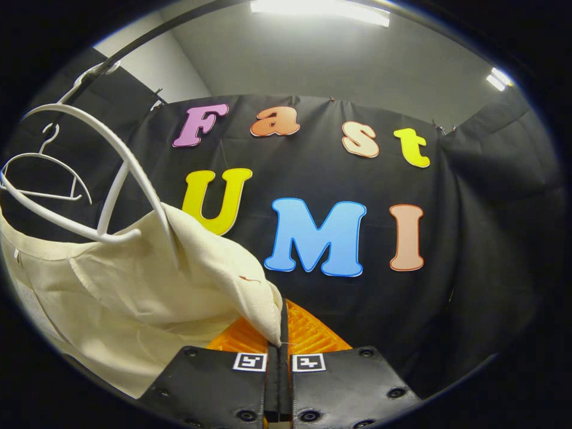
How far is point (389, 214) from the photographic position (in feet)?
2.284

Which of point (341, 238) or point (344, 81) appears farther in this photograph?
point (344, 81)

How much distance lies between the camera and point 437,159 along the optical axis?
2.558 feet

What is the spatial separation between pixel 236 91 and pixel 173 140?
1.961 meters

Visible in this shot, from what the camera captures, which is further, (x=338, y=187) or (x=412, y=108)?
(x=412, y=108)

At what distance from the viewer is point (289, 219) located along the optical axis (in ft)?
2.288

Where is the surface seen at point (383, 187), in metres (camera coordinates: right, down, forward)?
(0.413, -0.129, 0.729)

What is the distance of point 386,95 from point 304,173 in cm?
197.9

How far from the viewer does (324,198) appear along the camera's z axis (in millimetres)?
717

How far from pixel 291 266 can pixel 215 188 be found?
1.510 feet

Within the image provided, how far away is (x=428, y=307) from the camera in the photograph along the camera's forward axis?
1.853 feet

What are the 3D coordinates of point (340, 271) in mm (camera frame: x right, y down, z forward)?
(200, 236, 646)

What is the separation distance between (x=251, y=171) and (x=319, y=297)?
612 millimetres

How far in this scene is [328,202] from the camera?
2.338ft

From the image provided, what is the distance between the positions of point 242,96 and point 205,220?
80.6 centimetres

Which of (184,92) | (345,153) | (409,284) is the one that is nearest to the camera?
(409,284)

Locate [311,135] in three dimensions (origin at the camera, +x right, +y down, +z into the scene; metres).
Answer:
(0.120, -0.407, 0.796)

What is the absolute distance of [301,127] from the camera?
809mm

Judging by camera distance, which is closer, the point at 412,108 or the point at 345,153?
the point at 345,153

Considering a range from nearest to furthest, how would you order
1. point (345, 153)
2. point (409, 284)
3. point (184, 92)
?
point (409, 284), point (345, 153), point (184, 92)

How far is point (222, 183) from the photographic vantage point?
0.742 metres

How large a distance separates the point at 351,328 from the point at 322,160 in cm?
78.1

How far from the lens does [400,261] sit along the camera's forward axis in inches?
25.37
